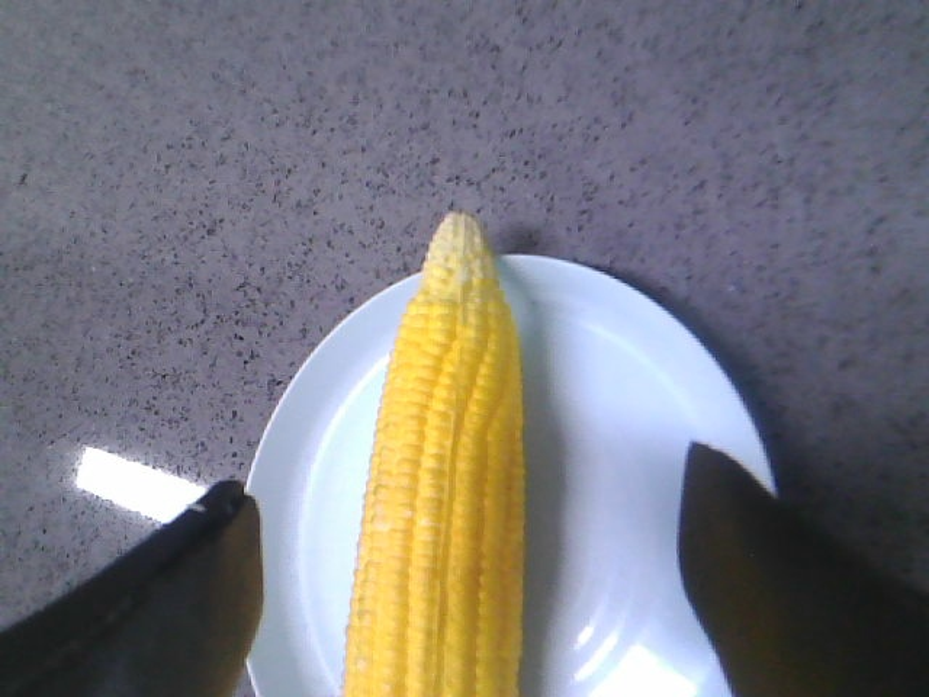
Prompt: Is the plate @ 624,388 down or up from the corn @ 437,594, going by the image?
Response: up

Prompt: hey, in this photo is the plate @ 624,388 on the left or right side of the corn @ 437,594?
Response: right

